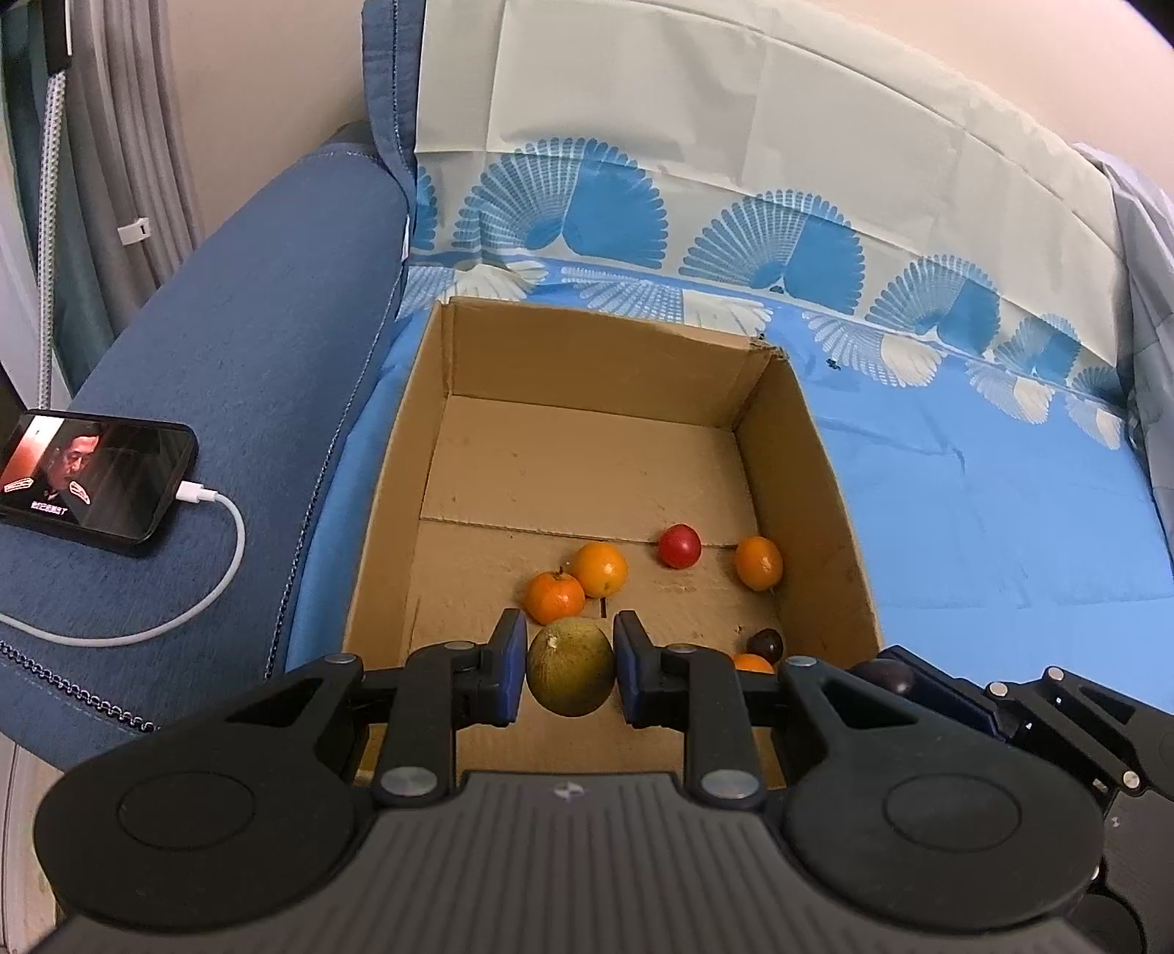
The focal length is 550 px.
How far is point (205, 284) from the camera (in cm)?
33.5
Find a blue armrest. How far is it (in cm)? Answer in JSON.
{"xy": [243, 368], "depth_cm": 30.5}
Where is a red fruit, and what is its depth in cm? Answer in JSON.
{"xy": [679, 545], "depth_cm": 38.5}
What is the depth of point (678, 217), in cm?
60.9
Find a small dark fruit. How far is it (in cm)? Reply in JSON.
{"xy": [769, 644], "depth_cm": 34.3}
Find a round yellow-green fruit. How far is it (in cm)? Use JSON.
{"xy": [571, 674], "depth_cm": 12.8}
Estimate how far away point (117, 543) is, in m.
0.196
